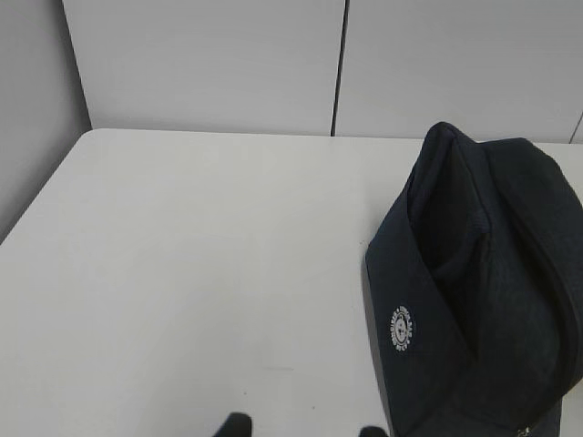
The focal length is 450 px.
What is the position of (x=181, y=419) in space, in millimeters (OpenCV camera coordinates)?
(-88, 167, 353)

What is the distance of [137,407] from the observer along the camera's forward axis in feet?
1.173

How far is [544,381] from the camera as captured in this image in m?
0.259

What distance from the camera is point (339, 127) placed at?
2.183ft

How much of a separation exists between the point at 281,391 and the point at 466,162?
235 mm

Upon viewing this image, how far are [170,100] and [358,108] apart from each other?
0.267 metres

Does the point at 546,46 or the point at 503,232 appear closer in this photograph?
the point at 503,232

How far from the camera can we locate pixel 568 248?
11.20 inches

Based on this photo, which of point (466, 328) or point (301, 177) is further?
point (301, 177)

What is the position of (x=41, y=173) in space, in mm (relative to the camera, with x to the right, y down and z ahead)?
(-325, -42, 579)

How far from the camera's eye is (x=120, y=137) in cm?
61.0

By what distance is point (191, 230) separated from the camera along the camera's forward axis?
49.5 centimetres

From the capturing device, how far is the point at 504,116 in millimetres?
654

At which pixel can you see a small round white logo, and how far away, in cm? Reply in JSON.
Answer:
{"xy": [401, 328], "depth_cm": 36.0}

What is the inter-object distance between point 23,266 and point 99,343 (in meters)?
0.129

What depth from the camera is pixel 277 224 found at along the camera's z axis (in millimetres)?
507

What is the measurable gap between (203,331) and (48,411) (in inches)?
5.16

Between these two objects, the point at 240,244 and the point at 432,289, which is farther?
the point at 240,244
